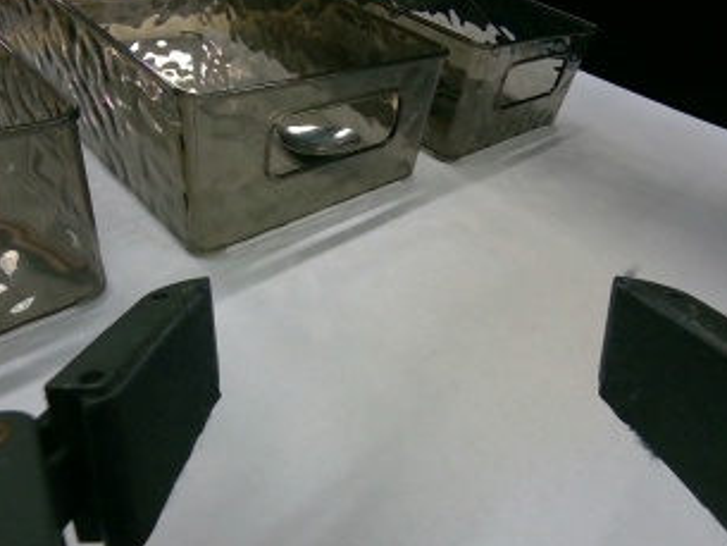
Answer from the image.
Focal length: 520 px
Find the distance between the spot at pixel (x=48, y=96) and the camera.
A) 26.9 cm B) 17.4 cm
B

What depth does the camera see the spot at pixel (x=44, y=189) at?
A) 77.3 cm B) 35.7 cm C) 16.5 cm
C

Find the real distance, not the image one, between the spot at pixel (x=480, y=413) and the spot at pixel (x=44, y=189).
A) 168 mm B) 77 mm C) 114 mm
A

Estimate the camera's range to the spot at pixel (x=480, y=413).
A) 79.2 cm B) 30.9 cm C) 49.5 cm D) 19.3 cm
D

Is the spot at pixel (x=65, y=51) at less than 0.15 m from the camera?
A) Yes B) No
B

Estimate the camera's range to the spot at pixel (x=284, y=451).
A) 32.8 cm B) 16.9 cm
B

